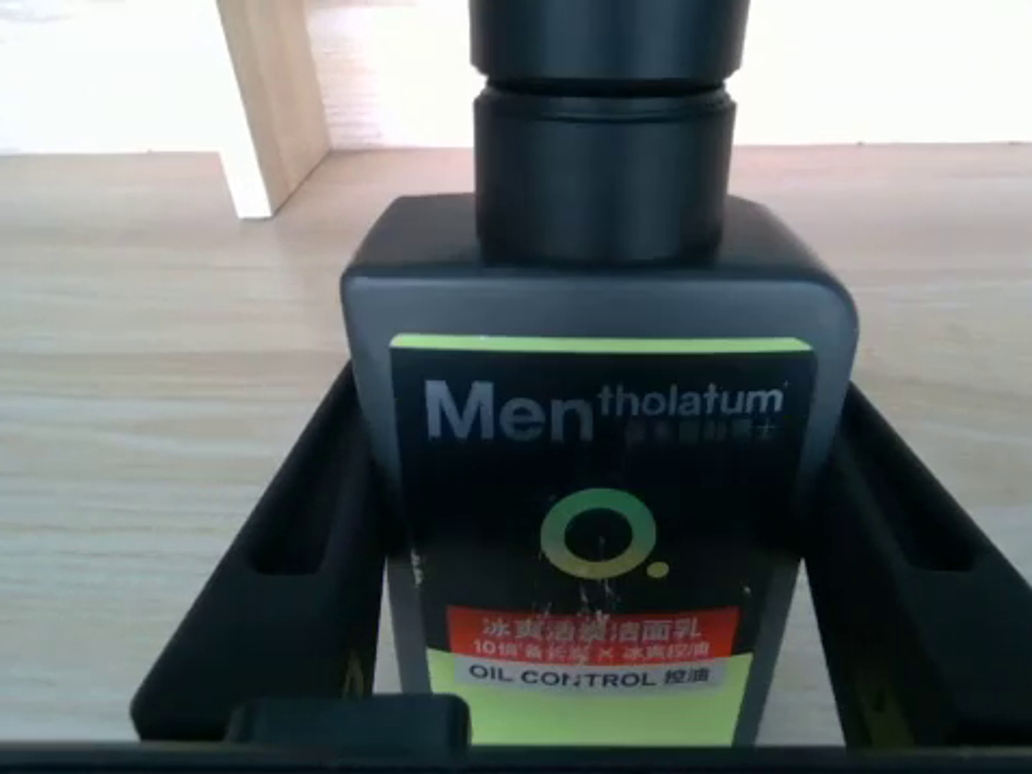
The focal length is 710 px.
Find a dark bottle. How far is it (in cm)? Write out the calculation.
Location: (600, 321)
Edge pixels: (355, 372), (849, 372)
Apparent size = 849 − 355 = 494 px
True size ≈ 5.9 cm
Distance from the camera = focal length × true size ÷ apparent size = 710 × 5.9 ÷ 494 = 8.5 cm
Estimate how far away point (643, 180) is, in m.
0.08
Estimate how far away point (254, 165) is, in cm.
34.9
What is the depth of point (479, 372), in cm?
8.2
